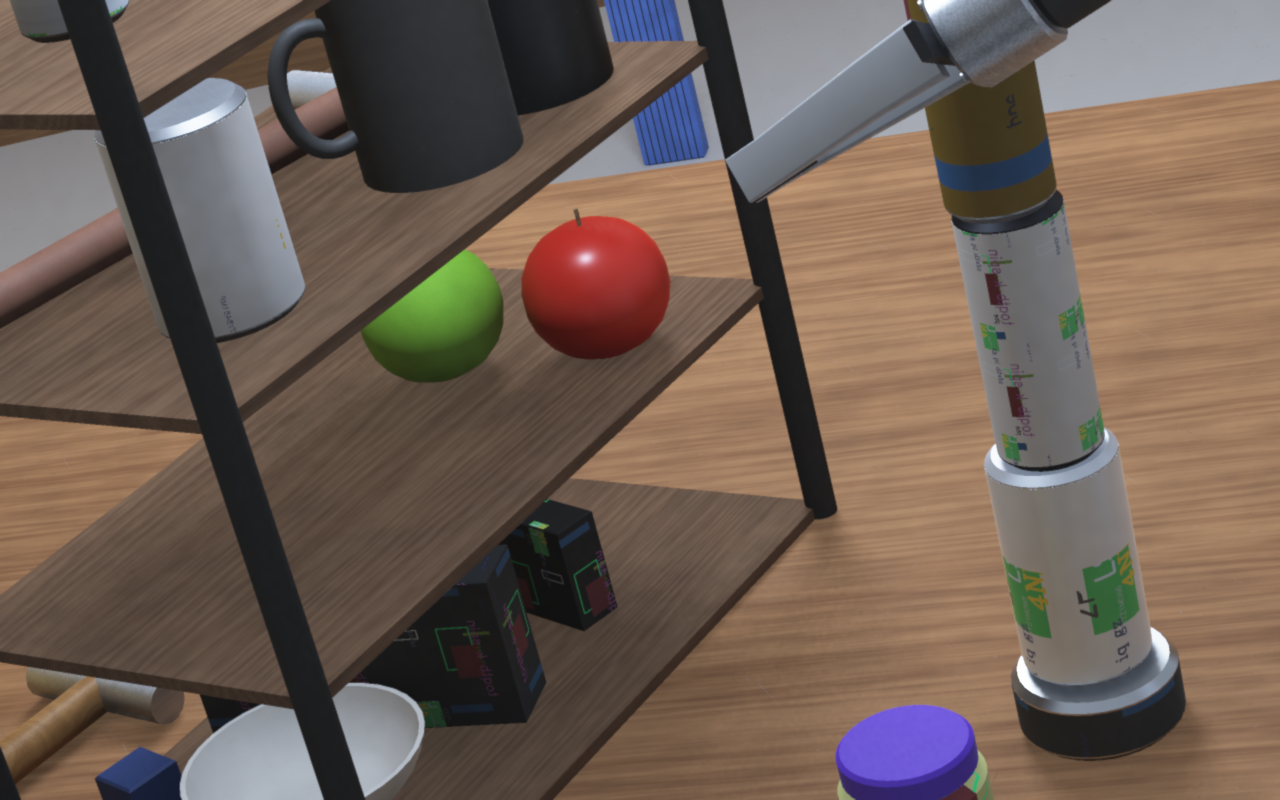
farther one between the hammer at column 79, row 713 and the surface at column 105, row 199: the surface at column 105, row 199
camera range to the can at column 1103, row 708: 1.39 metres
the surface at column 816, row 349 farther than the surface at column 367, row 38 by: 0.48 metres
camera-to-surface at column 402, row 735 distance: 1.53 metres
